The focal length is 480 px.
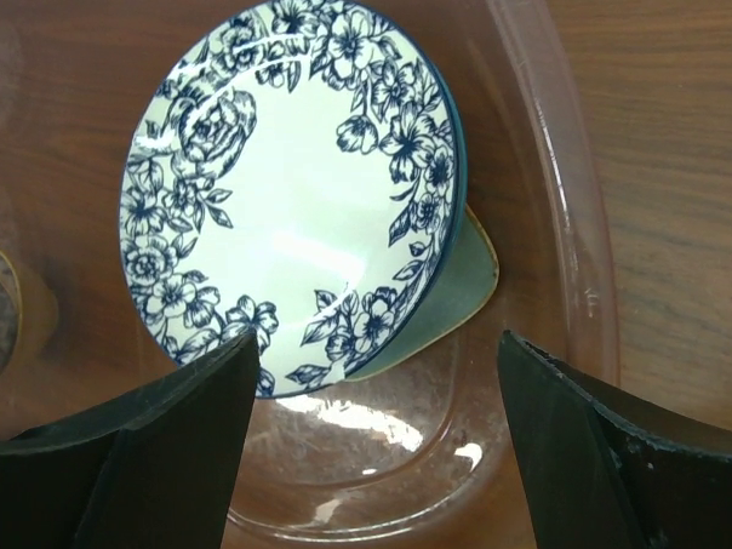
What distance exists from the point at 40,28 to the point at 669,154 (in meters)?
0.555

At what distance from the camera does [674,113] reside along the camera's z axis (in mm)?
258

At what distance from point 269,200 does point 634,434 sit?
0.780 ft

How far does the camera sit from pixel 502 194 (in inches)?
11.52

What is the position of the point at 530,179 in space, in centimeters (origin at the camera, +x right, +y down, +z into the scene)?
(9.9, -5.7, 28.6)

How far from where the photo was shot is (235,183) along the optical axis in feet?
0.937

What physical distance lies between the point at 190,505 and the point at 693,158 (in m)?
0.288

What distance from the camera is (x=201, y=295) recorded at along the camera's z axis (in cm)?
28.8

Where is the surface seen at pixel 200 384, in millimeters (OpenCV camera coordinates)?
(-35, 24, 102)

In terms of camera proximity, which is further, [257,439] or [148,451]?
[257,439]

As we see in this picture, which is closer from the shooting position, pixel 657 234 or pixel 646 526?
pixel 646 526

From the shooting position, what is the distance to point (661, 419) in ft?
0.251

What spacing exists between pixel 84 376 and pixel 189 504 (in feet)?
1.320

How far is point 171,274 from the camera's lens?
0.297m

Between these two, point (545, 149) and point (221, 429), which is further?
point (545, 149)

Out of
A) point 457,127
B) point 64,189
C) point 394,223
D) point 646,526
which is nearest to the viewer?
point 646,526

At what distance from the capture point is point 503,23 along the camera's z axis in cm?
29.7

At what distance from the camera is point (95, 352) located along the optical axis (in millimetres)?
426

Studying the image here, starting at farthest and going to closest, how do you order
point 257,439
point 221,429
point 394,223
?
1. point 257,439
2. point 394,223
3. point 221,429

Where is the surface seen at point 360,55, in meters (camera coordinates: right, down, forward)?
(-0.003, -0.115, 0.252)

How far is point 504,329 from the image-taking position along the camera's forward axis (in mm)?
287

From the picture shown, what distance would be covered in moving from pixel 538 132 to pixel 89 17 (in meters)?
0.420

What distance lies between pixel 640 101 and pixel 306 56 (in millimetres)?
190
